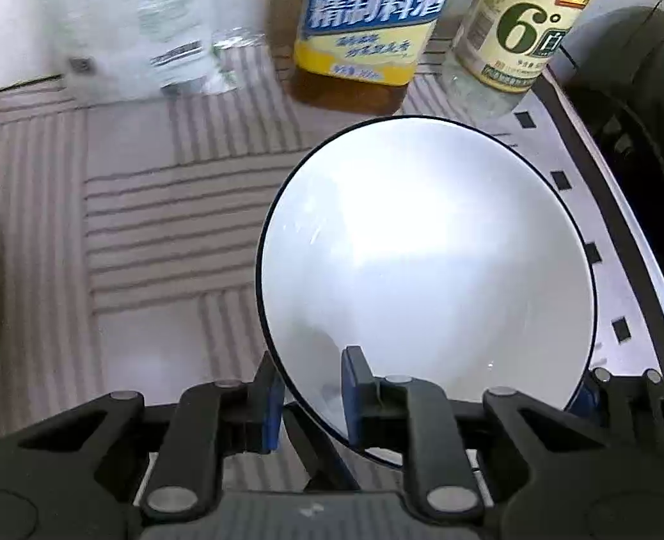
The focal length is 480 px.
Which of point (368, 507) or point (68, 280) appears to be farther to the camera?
point (68, 280)

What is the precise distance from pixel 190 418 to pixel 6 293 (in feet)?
0.624

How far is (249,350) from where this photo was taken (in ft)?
0.743

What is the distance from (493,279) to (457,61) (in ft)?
0.602

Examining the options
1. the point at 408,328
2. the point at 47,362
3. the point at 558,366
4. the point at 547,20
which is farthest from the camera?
the point at 547,20

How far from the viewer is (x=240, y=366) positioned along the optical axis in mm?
222

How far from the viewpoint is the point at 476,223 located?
18.8cm

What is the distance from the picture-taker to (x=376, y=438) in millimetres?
98

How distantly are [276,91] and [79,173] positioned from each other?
5.18 inches

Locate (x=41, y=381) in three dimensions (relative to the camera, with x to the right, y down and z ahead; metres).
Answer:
(-0.139, 0.055, 0.197)

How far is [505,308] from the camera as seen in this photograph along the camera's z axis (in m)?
0.184

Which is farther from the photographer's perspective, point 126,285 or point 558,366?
point 126,285

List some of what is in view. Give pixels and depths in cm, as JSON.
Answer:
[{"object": "striped mat", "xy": [150, 214], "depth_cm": 24.3}]

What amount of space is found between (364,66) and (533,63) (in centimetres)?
11.2

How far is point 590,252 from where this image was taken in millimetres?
295

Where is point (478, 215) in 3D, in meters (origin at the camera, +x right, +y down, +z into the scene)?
(0.059, -0.021, 0.187)

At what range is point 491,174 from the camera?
7.07 inches

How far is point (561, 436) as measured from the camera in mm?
81
